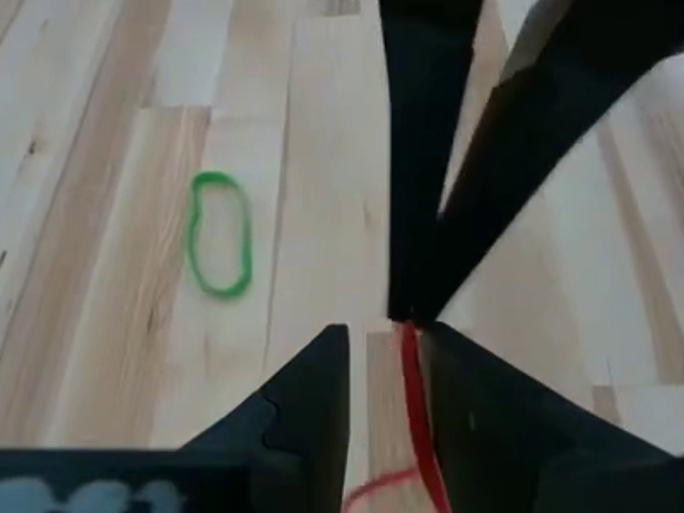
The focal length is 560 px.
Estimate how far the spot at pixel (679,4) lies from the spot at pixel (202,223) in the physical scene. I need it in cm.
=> 23.6
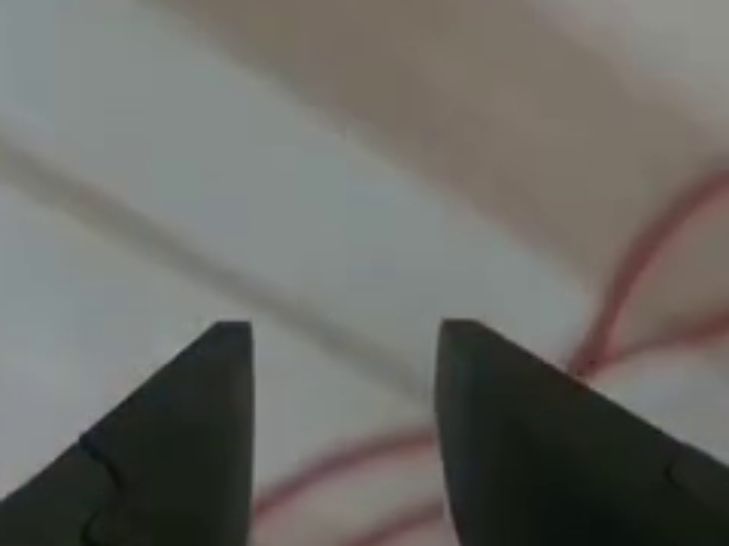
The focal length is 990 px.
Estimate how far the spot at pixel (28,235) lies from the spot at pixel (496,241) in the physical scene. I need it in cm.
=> 9.2
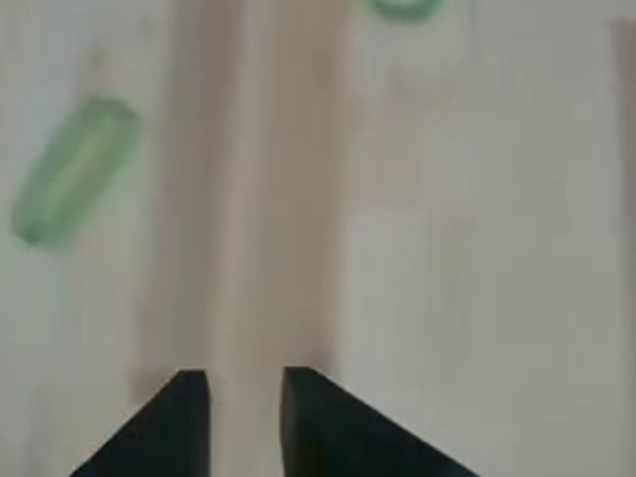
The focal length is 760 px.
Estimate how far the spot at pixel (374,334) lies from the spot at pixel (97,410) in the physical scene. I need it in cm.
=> 11.4
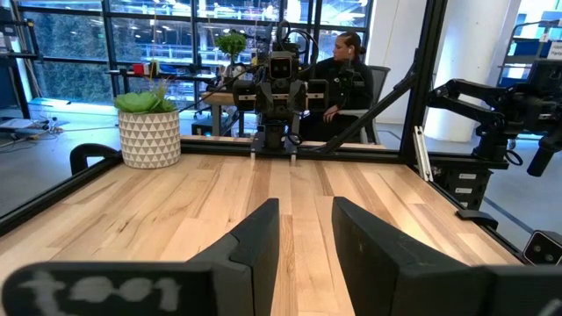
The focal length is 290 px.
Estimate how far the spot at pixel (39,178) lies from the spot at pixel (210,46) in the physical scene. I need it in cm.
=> 253.3
